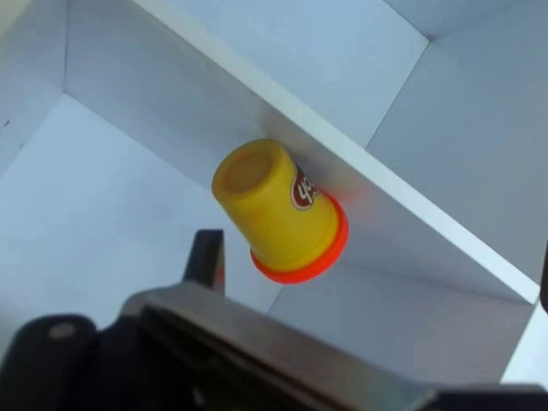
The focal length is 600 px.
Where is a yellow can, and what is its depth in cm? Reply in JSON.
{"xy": [290, 220], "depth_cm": 26.3}
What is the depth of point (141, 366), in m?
0.11
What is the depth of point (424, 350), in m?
0.31
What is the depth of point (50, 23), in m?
0.25
